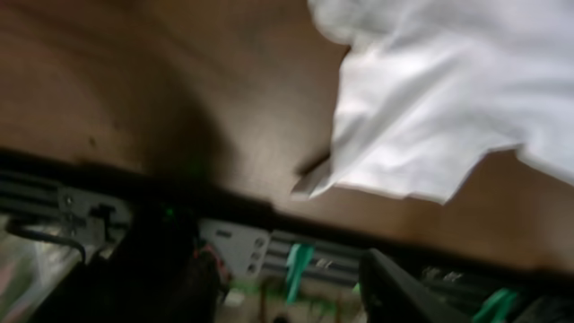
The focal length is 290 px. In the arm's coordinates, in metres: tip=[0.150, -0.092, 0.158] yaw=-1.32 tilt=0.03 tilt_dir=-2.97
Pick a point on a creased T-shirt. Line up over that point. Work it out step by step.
Creased T-shirt: at (457, 84)
Spot straight below the gripper: (288, 107)
Error right in the picture ≈ 0.131 m
Error up in the picture ≈ 0.022 m
Picture right, in the arm's axes = (cos(yaw), sin(yaw)) = (cos(-1.32), sin(-1.32)) = (0.248, -0.969)
Picture up, in the arm's axes = (-sin(yaw), cos(yaw)) = (0.969, 0.248)
Move = error right × picture right + error up × picture up = 0.131 × (0.248, -0.969) + 0.022 × (0.969, 0.248) = (0.054, -0.121) m
New position = tip + move = (0.150, -0.092) + (0.054, -0.121) = (0.204, -0.213) m
Length of the move = √(0.054² + (-0.121)²) = 0.133 m
Already lined up (within 0.02 m)? 0.133 ≥ 0.02, so no
